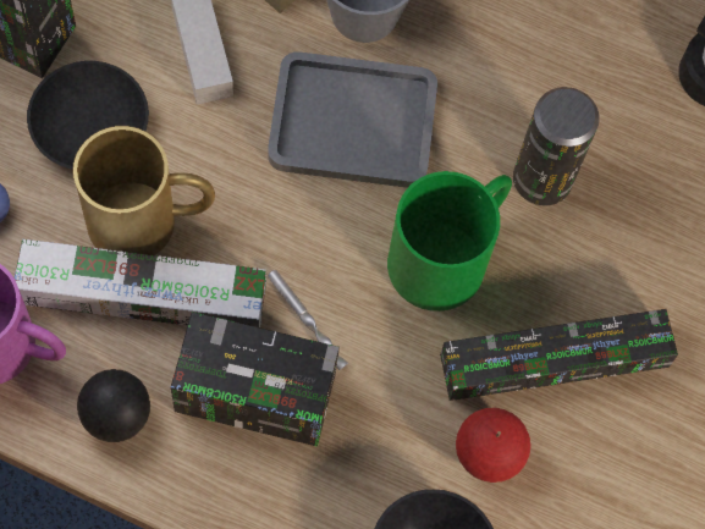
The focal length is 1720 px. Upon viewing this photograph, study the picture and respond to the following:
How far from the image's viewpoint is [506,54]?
1.57 m

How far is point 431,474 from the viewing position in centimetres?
142.7

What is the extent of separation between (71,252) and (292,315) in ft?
0.64

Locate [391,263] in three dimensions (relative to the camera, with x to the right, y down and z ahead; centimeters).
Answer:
(3.3, -0.1, 145.8)

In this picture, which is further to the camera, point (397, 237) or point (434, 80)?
point (434, 80)

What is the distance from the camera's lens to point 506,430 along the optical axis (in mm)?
1387

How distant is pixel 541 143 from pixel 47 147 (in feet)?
1.41

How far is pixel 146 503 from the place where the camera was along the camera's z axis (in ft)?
4.61

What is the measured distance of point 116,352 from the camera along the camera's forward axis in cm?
145.0

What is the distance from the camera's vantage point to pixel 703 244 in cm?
151.2

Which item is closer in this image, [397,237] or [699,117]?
[397,237]

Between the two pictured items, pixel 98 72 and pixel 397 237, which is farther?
pixel 98 72

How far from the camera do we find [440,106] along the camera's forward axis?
1.55 m

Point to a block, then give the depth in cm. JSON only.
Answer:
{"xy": [202, 45], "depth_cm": 152.3}

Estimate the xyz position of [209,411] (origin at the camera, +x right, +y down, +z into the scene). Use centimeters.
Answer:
(-11.7, 12.0, 140.5)

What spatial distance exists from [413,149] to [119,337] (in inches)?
12.16

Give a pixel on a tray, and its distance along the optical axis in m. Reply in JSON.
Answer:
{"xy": [352, 119], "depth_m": 1.535}

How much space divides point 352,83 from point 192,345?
310 millimetres

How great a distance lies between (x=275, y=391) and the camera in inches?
53.90
